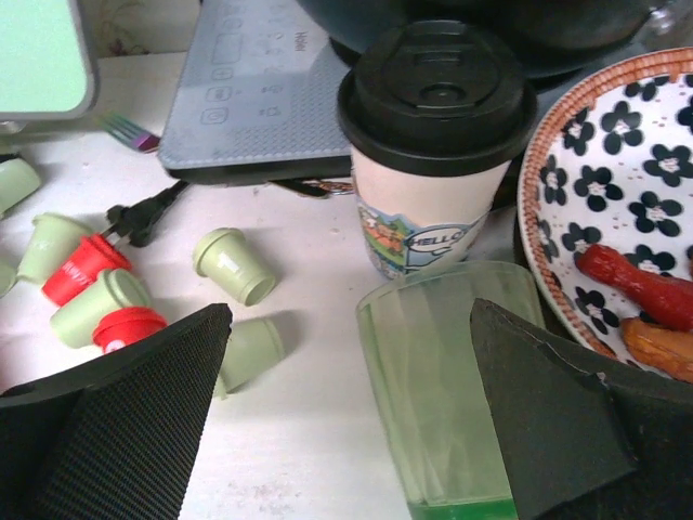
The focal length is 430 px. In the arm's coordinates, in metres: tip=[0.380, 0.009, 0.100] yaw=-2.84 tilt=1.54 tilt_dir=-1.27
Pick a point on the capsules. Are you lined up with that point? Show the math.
Capsules: pixel (250, 353)
Spot straight below the gripper: (348, 403)
Offset right in the picture ≈ -0.047 m
Offset up in the picture ≈ 0.018 m
Picture right, in the arm's axes = (cos(yaw), sin(yaw)) = (cos(-2.84), sin(-2.84)) = (-0.955, -0.297)
Picture up, in the arm's axes = (-sin(yaw), cos(yaw)) = (0.297, -0.955)
Move = offset right × picture right + offset up × picture up = -0.047 × (-0.955, -0.297) + 0.018 × (0.297, -0.955) = (0.050, -0.003) m
New position = tip + move = (0.380, 0.009) + (0.050, -0.003) = (0.430, 0.006) m
Distance to move = √(0.050² + (-0.003)²) = 0.050 m
Lined up (within 0.02 m)? 0.050 ≥ 0.02, so no
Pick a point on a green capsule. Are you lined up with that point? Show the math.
Green capsule: pixel (233, 263)
Spot straight below the gripper: (348, 403)
Offset right in the picture ≈ -0.063 m
Offset up in the picture ≈ 0.070 m
Picture right, in the arm's axes = (cos(yaw), sin(yaw)) = (cos(-2.84), sin(-2.84)) = (-0.955, -0.297)
Picture up, in the arm's axes = (-sin(yaw), cos(yaw)) = (0.297, -0.955)
Move = offset right × picture right + offset up × picture up = -0.063 × (-0.955, -0.297) + 0.070 × (0.297, -0.955) = (0.081, -0.048) m
New position = tip + move = (0.380, 0.009) + (0.081, -0.048) = (0.461, -0.039) m
Distance to move = √(0.081² + (-0.048)²) = 0.094 m
Lined up (within 0.02 m)? 0.094 ≥ 0.02, so no
